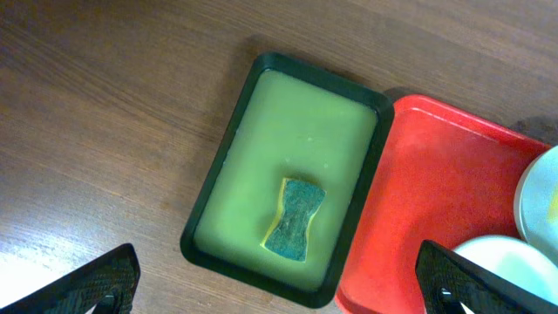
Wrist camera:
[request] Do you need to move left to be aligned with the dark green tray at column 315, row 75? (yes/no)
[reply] no
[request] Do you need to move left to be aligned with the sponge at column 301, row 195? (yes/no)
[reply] no
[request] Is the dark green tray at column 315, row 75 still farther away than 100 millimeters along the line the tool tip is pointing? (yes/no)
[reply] yes
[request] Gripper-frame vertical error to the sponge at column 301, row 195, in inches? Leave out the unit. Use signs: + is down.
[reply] 5.0
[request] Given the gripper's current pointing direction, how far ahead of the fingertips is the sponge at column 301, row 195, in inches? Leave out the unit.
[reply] 8.9
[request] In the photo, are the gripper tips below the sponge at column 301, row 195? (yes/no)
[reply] yes
